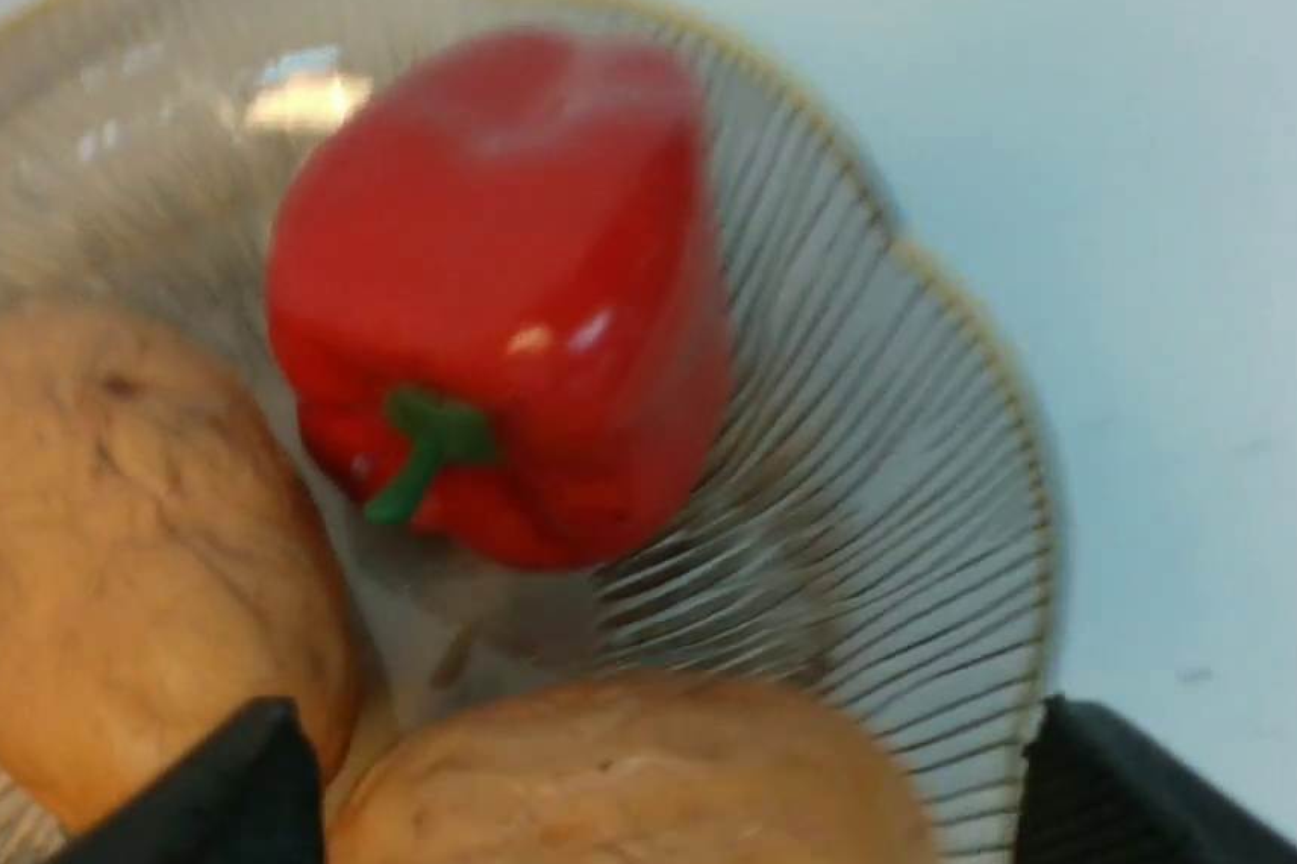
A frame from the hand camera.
Question: If the pepper at column 502, row 343 and the potato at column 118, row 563 swapped places, which one would move rightward in the picture, the pepper at column 502, row 343 or the potato?
Answer: the potato

Question: To set a cup at the far right of the pair in the image, next to which object should it go, the pepper at column 502, row 343 or the potato?
Answer: the pepper

